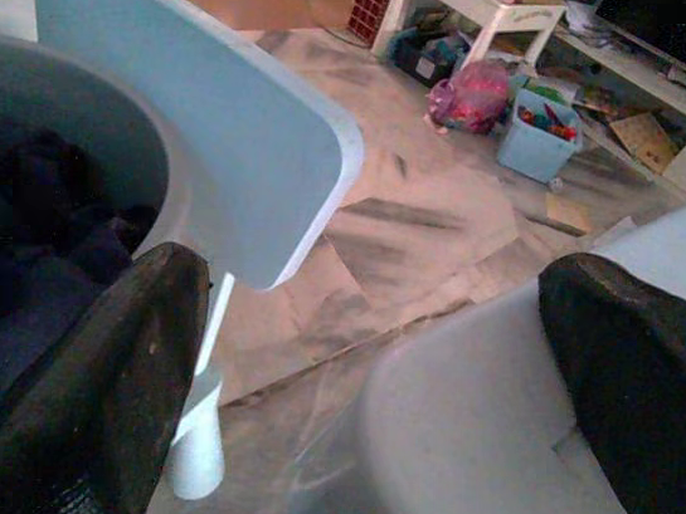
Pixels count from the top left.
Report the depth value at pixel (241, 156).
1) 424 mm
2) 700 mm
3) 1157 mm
1
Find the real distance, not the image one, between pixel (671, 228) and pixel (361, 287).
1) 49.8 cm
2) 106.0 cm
2
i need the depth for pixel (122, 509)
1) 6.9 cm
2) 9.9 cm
1
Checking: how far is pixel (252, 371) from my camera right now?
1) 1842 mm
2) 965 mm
2
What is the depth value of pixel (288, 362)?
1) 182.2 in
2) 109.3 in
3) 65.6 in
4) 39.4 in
4
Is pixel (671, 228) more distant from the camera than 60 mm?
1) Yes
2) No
1
